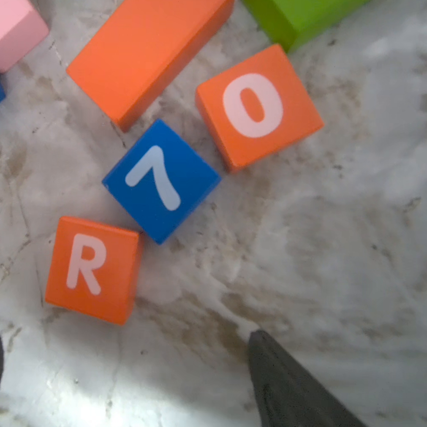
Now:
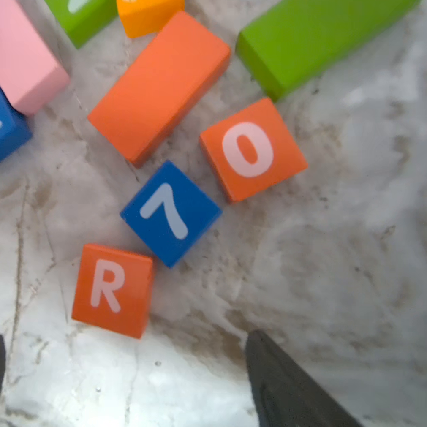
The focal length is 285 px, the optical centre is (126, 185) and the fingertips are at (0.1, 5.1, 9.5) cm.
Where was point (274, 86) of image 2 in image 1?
[285, 32]
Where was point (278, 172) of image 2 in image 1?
[287, 132]
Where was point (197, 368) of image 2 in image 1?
[188, 357]
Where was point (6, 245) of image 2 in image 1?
out of view
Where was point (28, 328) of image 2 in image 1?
out of view
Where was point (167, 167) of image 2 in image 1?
[158, 126]
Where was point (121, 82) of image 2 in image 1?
[105, 29]
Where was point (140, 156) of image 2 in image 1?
[127, 115]
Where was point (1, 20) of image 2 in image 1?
out of view
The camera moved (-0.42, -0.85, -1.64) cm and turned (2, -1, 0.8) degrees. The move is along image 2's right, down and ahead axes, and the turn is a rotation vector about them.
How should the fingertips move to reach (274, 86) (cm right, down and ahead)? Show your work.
In image 1: (285, 32)
Lens distortion: small
With the camera's turn undone = (285, 32) rotated by (-2, 1, -0.8) degrees = (287, 41)
Shift in y = 41 - 86 = -45 px
Pixels from centre = 41 - 185 = -144 px
Depth = (focal length * move down - pixels from centre * move ahead) / shift = (285 * (-0.85) - (-144) * (-1.64)) / (-45) = (-242.25 - 236.16) / (-45) = -478.41 / (-45) = 10.6 cm
Right of the camera ≈ 5.5 cm
Down from the camera ≈ -3.5 cm
Offset = (right, down, depth) - fingertips = (5.5, -3.5, 10.6) - (0.1, 5.1, 9.5) = (5.4, -8.6, 1.1) cm
If I closed now, would that point be between the fingertips? no
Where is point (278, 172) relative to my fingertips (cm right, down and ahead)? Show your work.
In image 1: (287, 132)
Lens distortion: small
With the camera's turn undone = (287, 132) rotated by (-2, 1, -0.8) degrees = (292, 139)
Shift in y = 139 - 172 = -33 px
Pixels from centre = 139 - 185 = -46 px
Depth = (focal length * move down - pixels from centre * move ahead) / shift = (285 * (-0.85) - (-46) * (-1.64)) / (-33) = (-242.25 - 75.44) / (-33) = -317.69 / (-33) = 9.6 cm
Right of the camera = (x - centre x) * depth / focal length = (278 - 126) * 9.6 / 285 = 5.1 cm
Down from the camera = (y - centre y) * depth / focal length = (172 - 185) * 9.6 / 285 = -0.4 cm
Offset = (right, down, depth) - fingertips = (5.1, -0.4, 9.6) - (0.1, 5.1, 9.5) = (5.0, -5.5, 0.1) cm
If I closed now, would that point be between the fingertips? no
